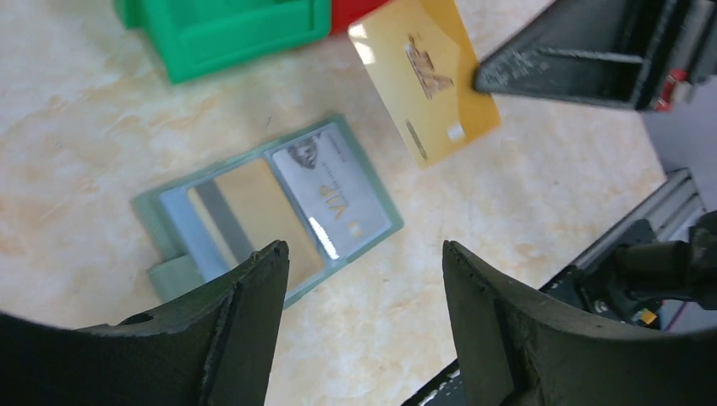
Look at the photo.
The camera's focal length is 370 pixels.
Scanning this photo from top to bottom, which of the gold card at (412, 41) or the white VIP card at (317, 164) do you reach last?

the white VIP card

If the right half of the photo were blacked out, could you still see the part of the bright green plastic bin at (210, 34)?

yes

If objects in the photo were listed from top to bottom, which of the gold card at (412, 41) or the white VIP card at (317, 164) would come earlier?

the gold card

